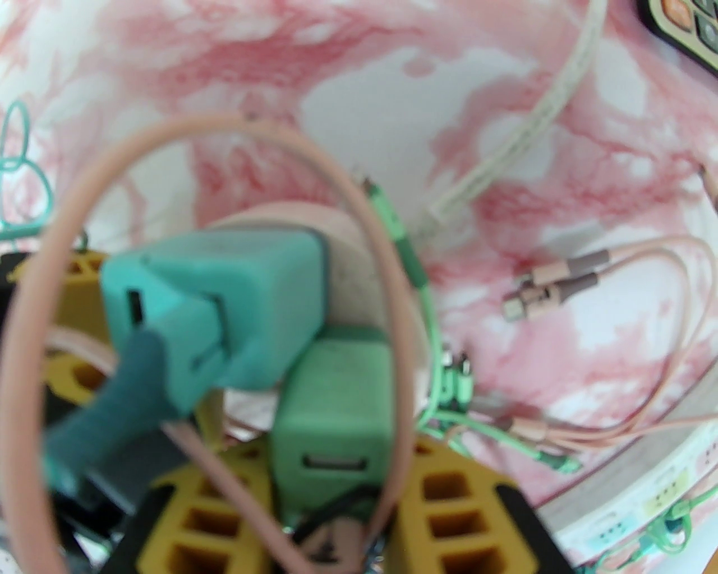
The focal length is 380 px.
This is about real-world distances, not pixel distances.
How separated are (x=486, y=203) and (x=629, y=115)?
73 millimetres

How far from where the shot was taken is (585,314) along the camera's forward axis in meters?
0.123

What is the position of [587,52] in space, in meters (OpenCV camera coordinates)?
(0.091, -0.079, 0.091)

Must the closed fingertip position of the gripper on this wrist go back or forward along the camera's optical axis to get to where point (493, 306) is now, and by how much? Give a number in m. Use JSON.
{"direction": "forward", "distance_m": 0.039}

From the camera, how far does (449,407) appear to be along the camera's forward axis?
5.56 inches

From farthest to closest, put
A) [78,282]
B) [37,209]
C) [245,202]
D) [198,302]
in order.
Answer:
[37,209], [245,202], [78,282], [198,302]

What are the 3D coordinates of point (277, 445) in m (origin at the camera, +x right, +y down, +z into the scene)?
(-0.011, 0.031, 0.062)

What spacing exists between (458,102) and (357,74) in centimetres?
3.5

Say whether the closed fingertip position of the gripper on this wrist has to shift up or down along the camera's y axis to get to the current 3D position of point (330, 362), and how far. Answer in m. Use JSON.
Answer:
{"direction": "up", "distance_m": 0.030}

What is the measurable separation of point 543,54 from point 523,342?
10.9 centimetres

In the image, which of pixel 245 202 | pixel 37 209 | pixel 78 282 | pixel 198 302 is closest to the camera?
pixel 198 302

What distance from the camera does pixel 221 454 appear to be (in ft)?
0.244

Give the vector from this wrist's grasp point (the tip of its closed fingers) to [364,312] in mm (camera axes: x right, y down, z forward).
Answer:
(5, -39, 6)

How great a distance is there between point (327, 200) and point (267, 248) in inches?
2.42

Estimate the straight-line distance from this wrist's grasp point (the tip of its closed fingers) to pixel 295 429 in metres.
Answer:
0.037

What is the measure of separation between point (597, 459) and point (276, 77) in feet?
0.782

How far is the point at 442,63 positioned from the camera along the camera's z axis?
0.346ft

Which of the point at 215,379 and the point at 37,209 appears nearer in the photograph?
the point at 215,379

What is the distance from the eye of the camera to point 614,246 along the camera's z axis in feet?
0.368

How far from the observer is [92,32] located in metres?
0.118

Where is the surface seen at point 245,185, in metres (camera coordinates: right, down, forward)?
(-0.033, -0.032, 0.131)

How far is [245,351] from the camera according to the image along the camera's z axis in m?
0.064

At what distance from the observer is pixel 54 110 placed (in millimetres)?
135

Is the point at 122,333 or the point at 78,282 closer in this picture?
the point at 122,333

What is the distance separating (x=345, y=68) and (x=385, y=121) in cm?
2.3

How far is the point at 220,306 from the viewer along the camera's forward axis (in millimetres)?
63

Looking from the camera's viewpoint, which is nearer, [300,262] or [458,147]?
[300,262]
